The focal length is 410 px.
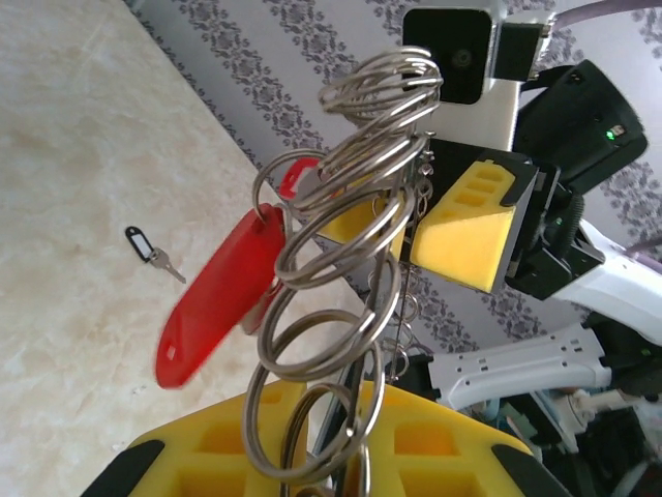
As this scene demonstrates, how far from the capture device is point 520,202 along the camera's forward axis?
0.15 meters

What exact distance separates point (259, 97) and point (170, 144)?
23.6 cm

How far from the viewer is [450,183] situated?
8.03 inches

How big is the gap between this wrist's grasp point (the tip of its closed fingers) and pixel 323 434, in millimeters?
491

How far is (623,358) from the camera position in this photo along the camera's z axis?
0.43 m

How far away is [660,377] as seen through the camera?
1.335 ft

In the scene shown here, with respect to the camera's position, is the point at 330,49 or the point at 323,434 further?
the point at 330,49

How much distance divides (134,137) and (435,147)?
1.538 feet

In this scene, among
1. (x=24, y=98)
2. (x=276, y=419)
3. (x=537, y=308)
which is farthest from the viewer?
(x=537, y=308)

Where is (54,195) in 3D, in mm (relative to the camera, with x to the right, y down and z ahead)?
(-279, -59, 417)

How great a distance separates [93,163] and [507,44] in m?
0.46

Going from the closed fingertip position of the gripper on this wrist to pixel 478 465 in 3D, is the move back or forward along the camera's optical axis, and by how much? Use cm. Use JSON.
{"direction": "back", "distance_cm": 3.5}

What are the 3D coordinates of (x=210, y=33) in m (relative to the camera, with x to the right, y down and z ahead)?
(-0.207, -0.398, 0.736)

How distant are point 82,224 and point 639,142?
0.48 meters

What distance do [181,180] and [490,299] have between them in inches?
23.76

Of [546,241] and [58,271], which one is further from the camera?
[58,271]

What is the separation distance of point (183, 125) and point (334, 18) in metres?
0.30

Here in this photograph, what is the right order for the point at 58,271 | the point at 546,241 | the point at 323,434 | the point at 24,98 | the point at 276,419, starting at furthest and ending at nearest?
the point at 323,434
the point at 24,98
the point at 58,271
the point at 546,241
the point at 276,419

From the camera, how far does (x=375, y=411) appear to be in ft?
0.23

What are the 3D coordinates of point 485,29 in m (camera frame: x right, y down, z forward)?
(0.071, -0.097, 0.176)

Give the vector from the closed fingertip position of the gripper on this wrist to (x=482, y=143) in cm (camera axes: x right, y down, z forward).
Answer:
(7.9, -8.9, 11.0)

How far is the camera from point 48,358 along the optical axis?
0.34 meters

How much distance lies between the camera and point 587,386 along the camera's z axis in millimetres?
450

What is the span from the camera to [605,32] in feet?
1.81

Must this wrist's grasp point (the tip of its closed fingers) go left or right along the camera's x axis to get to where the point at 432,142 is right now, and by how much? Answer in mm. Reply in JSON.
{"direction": "right", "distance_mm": 56}

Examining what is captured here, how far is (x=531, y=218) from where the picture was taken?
0.652ft

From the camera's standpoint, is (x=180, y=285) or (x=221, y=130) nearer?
(x=180, y=285)
